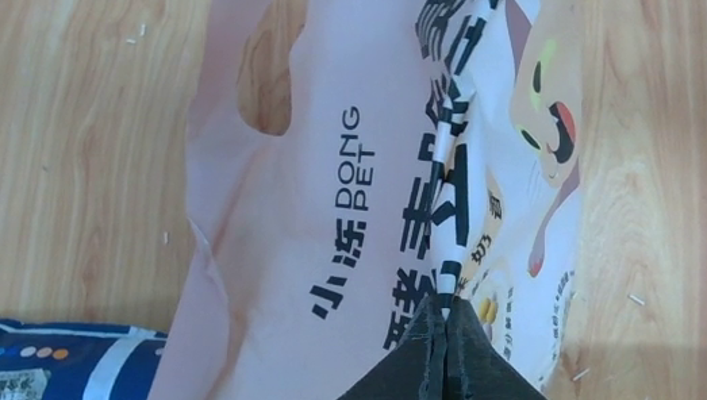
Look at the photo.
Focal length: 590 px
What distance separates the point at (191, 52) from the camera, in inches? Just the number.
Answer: 13
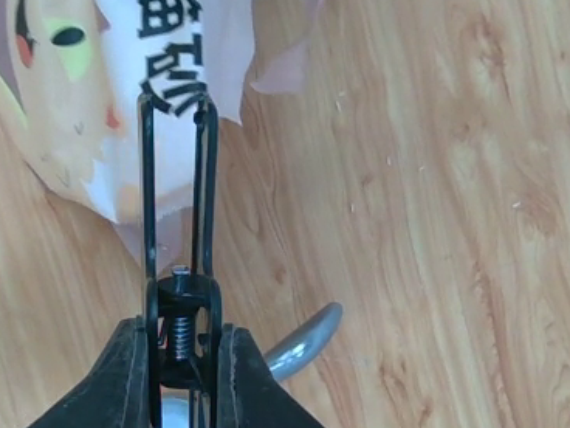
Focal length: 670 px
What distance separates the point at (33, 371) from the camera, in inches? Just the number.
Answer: 14
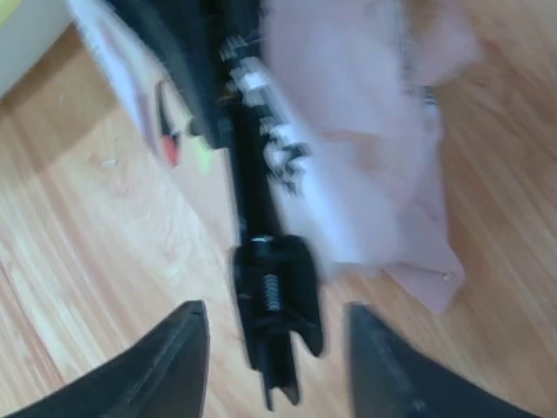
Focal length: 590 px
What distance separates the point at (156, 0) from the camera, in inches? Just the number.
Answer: 5
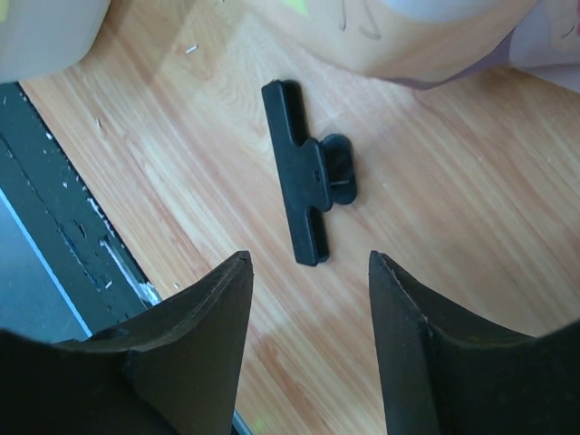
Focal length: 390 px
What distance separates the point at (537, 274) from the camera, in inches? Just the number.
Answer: 6
